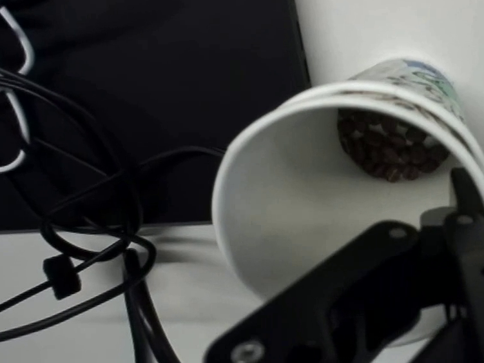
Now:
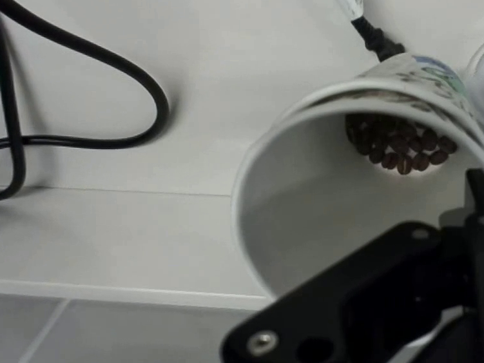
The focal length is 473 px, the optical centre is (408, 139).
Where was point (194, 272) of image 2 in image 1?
out of view
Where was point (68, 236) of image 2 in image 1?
out of view
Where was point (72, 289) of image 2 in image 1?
out of view
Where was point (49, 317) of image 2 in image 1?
out of view
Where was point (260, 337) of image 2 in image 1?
on the gripper
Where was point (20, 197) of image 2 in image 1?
out of view
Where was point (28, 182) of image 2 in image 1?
out of view
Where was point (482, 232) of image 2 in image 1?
on the gripper
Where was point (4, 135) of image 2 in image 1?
out of view
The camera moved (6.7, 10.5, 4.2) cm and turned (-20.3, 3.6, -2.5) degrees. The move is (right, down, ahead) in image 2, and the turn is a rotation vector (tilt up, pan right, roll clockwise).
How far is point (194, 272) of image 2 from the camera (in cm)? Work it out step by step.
Match in image 1: out of view, so can't triangulate
Depth: about 38.7 cm
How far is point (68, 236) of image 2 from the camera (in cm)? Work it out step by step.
Match in image 1: out of view, so can't triangulate
Depth: about 41.9 cm
